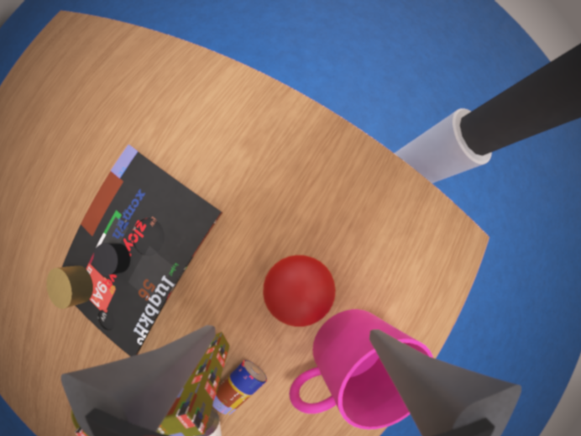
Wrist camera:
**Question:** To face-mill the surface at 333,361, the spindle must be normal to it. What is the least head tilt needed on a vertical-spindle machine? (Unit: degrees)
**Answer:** 90

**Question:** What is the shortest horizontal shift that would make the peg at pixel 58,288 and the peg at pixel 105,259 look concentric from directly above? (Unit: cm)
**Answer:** 7.1

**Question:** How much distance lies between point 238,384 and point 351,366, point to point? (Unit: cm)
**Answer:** 12.3

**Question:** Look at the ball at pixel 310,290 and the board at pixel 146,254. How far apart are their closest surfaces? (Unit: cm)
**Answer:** 7.4

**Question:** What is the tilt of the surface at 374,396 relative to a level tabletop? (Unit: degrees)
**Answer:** 90

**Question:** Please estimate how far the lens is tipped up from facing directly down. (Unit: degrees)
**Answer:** 9

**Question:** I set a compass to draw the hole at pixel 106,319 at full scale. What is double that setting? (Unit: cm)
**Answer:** 2.6

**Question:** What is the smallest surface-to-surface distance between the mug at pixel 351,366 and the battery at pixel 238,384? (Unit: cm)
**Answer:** 2.7

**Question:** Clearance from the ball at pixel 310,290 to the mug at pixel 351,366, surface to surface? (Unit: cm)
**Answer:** 2.1

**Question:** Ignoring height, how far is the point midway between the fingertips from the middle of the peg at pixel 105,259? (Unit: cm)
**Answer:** 18.1

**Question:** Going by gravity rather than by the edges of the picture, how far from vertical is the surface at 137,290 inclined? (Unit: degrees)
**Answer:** 90

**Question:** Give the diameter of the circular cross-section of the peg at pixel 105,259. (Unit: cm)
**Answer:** 3.3

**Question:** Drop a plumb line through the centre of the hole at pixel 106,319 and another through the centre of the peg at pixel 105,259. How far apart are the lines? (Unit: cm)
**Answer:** 7.8

